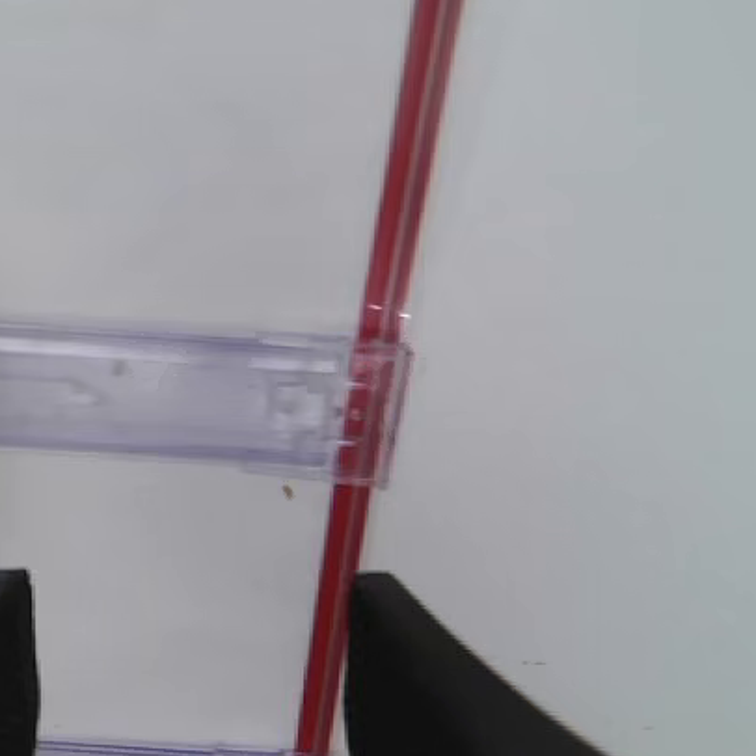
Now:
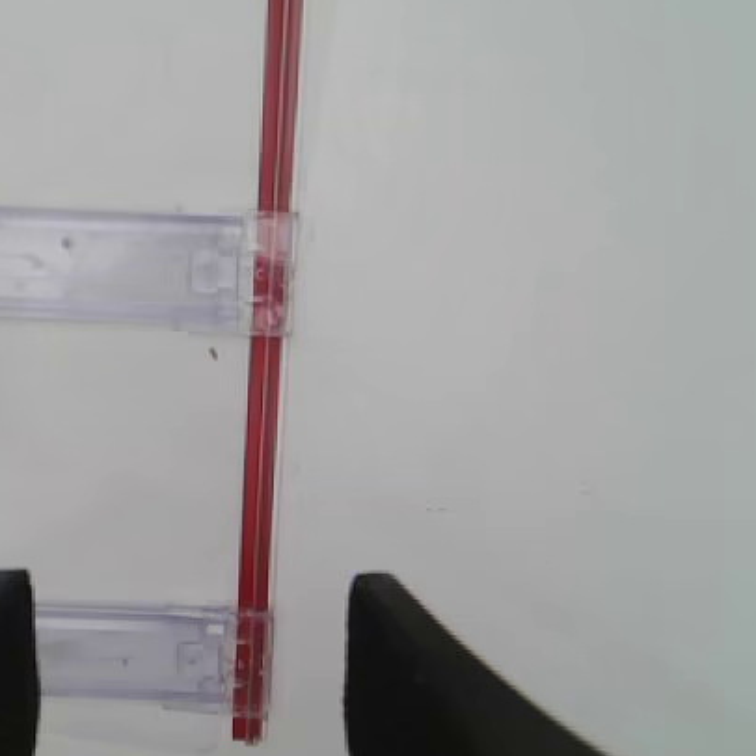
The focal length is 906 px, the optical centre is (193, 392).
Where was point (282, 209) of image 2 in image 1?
[389, 339]
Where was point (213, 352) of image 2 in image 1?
[287, 490]
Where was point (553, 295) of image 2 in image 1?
[714, 456]
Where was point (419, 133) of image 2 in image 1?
[576, 261]
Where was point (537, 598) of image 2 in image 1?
out of view
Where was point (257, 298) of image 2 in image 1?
[348, 441]
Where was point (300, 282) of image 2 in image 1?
[404, 421]
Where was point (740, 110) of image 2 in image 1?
out of view
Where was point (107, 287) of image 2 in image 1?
[164, 421]
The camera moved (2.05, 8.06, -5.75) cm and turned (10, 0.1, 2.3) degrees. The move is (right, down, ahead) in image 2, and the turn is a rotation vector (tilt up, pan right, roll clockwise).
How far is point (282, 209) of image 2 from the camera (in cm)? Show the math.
Same point in image 1: (389, 339)
Lens distortion: small
Without the rotation = (389, 339) rotated by (-10, -0.1, -2.3) degrees = (389, 490)
Shift in y = 490 - 209 = 281 px
Pixels from centre = 490 - 392 = 98 px
Depth = (focal length × move down - pixels from centre × move ahead) / shift = (906 × 8.06 - 98 × (-5.75)) / 281 = (7302.36 - (-563.5)) / 281 = 7865.86 / 281 = 28.0 cm
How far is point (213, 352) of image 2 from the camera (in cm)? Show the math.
Same point in image 1: (287, 490)
Lens distortion: small
Without the rotation = (287, 490) rotated by (-10, -0.1, -2.3) degrees = (296, 651)
Shift in y = 651 - 352 = 299 px
Pixels from centre = 651 - 392 = 259 px
Depth = (focal length × move down - pixels from centre × move ahead) / shift = (906 × 8.06 - 259 × (-5.75)) / 299 = (7302.36 - (-1489.25)) / 299 = 8791.61 / 299 = 29.4 cm
